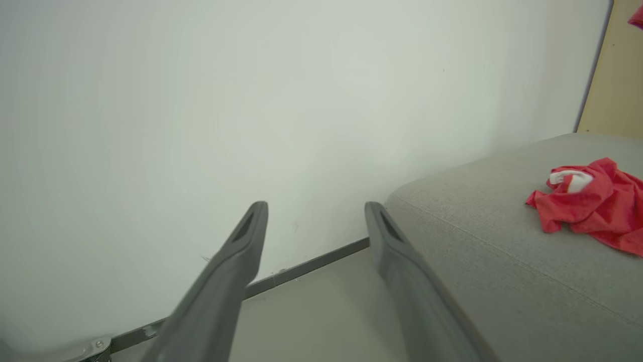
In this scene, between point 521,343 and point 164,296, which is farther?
point 164,296

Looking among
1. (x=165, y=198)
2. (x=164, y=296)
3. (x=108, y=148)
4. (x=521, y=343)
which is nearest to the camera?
(x=521, y=343)

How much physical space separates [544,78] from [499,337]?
133.0cm

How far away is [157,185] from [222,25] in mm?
401

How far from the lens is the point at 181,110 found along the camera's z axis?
55.3 cm

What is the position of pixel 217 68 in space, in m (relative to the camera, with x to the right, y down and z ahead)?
(-0.242, -0.288, 0.556)

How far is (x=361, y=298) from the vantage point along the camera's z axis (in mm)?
770

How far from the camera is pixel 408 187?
64.0cm

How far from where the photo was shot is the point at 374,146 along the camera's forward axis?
83.0cm

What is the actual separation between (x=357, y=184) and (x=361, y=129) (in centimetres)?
19.0

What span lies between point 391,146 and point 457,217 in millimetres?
431

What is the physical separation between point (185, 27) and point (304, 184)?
0.478 metres

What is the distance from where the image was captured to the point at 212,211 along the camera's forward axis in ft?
2.165

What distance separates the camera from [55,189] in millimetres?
491

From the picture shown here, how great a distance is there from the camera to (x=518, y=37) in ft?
3.104

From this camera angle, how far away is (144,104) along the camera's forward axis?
518 millimetres

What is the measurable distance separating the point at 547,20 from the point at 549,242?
119.8 cm

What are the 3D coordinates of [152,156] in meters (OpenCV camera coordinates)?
(-0.396, -0.084, 0.557)

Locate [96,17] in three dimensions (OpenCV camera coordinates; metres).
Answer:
(-0.435, -0.338, 0.433)

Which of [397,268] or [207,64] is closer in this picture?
[397,268]

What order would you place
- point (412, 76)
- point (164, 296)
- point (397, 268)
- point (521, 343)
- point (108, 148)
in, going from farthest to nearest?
point (412, 76)
point (164, 296)
point (108, 148)
point (521, 343)
point (397, 268)

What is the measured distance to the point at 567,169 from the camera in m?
0.432

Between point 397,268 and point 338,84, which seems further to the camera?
point 338,84
